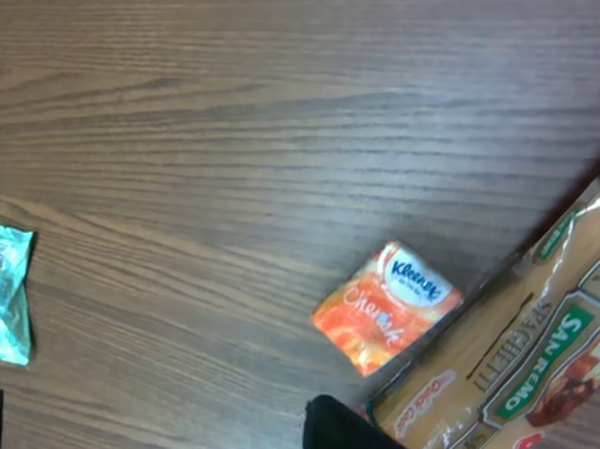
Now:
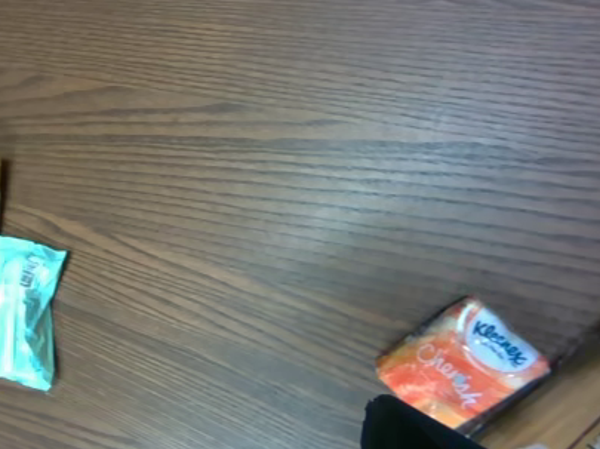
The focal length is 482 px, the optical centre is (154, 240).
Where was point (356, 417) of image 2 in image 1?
[302, 367]
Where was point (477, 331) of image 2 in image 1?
[396, 270]
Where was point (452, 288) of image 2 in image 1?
[379, 233]
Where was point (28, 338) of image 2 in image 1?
[3, 316]
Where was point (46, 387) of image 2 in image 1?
[24, 361]
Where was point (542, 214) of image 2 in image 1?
[455, 155]
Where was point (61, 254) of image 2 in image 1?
[28, 234]
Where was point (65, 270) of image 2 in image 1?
[34, 250]
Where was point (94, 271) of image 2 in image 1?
[59, 249]
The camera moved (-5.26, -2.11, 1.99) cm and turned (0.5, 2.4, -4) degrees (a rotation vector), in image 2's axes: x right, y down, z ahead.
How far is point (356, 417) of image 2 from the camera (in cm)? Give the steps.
Same point in image 1: (302, 367)
Lens distortion: small
Corrected for the turn = (302, 367) rotated by (-0.5, -2.4, 4) degrees = (271, 379)
Parallax in x = 271 - 356 = -85 px
Pixels from centre = 271 - 154 = 117 px
Depth = (focal length · move right - pixels from centre · move ahead) / parallax = (482 · (-5.26) - 117 · 1.99) / (-85) = (-2535.32 - 232.83) / (-85) = -2768.15 / (-85) = 32.6 cm
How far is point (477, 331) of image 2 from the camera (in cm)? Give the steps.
Same point in image 1: (396, 270)
Lens distortion: small
Corrected for the turn = (396, 270) rotated by (-0.5, -2.4, 4) degrees = (369, 289)
Parallax in x = 369 - 477 = -108 px
Pixels from centre = 369 - 154 = 215 px
Depth = (focal length · move right - pixels from centre · move ahead) / parallax = (482 · (-5.26) - 215 · 1.99) / (-108) = (-2535.32 - 427.85) / (-108) = -2963.17 / (-108) = 27.4 cm
